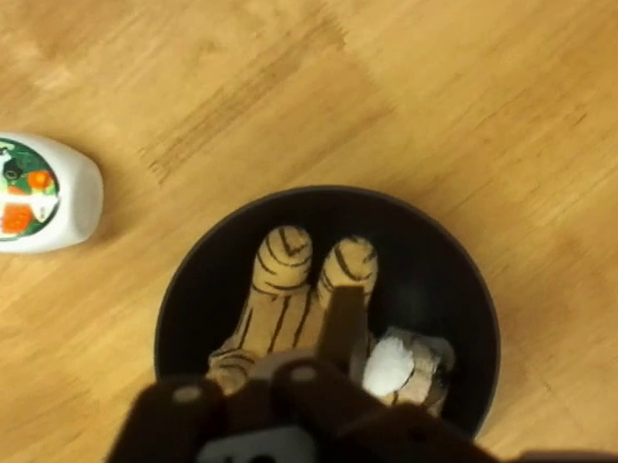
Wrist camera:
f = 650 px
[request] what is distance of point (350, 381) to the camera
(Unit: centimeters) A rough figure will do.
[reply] approximately 11 cm
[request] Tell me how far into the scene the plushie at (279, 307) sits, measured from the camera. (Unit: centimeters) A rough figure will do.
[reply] approximately 33 cm
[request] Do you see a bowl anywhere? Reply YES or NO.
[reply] YES
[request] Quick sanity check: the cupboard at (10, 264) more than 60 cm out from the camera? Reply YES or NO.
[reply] I can't see the cupboard here.
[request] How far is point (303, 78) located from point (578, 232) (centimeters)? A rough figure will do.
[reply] approximately 18 cm
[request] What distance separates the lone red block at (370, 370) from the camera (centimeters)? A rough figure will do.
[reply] I'd need a view that shows the lone red block, and this one doesn't.
